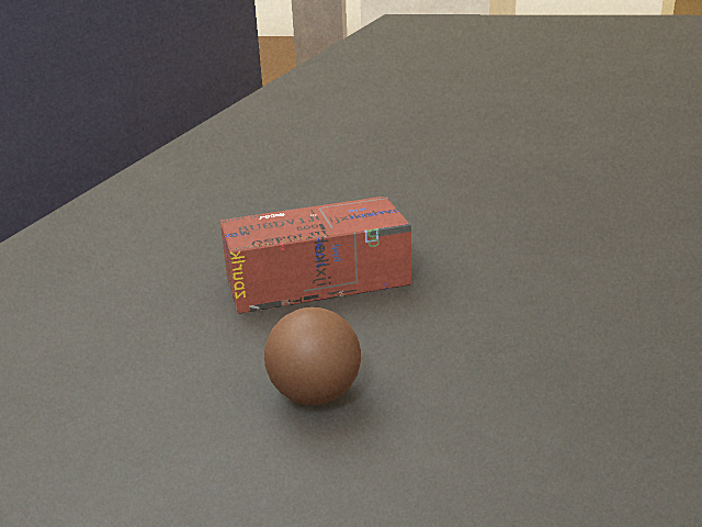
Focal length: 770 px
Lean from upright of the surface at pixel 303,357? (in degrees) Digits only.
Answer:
31
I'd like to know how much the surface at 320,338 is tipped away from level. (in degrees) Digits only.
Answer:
39
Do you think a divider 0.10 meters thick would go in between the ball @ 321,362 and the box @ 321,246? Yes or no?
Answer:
no
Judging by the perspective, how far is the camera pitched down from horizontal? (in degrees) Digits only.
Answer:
27
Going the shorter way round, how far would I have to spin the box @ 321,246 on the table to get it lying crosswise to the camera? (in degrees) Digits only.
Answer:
16
